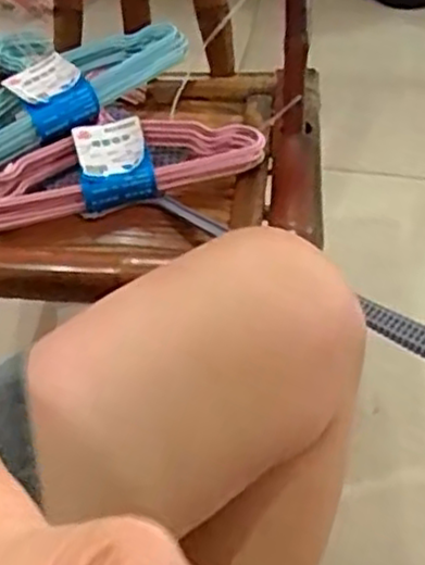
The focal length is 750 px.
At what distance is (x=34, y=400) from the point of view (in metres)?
0.45

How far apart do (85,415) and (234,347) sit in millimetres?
95

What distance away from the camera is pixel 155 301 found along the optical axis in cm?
47.3

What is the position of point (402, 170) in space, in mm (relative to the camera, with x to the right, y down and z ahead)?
(293, -175, 1175)

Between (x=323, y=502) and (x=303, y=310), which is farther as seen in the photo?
(x=323, y=502)

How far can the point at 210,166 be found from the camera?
2.370ft

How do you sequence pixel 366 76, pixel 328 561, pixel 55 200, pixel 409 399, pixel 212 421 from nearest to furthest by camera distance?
pixel 212 421
pixel 55 200
pixel 328 561
pixel 409 399
pixel 366 76

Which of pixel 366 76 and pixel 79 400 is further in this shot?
pixel 366 76

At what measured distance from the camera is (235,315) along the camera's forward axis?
457 mm

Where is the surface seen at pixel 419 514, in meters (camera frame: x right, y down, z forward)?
(0.212, 0.236, 0.843)

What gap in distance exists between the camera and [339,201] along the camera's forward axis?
1.12 m

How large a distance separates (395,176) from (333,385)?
0.75 meters

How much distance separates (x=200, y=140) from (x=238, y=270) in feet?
1.00

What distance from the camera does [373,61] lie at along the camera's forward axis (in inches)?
53.89

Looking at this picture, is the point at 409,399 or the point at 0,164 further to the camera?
the point at 409,399

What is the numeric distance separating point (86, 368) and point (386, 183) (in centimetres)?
80.3

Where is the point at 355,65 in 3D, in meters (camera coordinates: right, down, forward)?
(0.267, -0.402, 1.377)

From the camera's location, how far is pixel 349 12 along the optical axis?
1491mm

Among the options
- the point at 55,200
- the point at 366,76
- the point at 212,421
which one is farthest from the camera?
the point at 366,76

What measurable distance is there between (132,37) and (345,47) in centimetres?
75.3

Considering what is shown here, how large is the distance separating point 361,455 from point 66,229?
421mm

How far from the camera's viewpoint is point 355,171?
1.18m

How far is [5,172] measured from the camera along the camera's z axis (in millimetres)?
724
